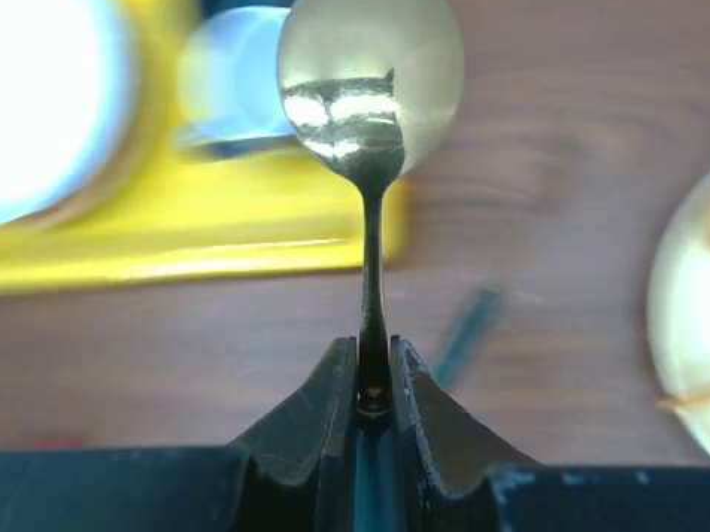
### How far away does the point at column 148, row 207 sit from the point where this was shot? Report lengths in cm.
40.8 centimetres.

### Find the distance between the point at column 533, row 428 and the camera. Report lengths in cm.
33.2 centimetres.

### Compute the depth of the point at column 66, row 70 in camera coordinates. Report lengths in cm.
38.7 centimetres.

### What's the z-distance of the point at column 576, row 300 from the camera? Report lengths in cm.
32.8 centimetres.

### Could you estimate how far the point at column 149, row 51 is from the camera? Report lengths in cm.
41.1 centimetres.

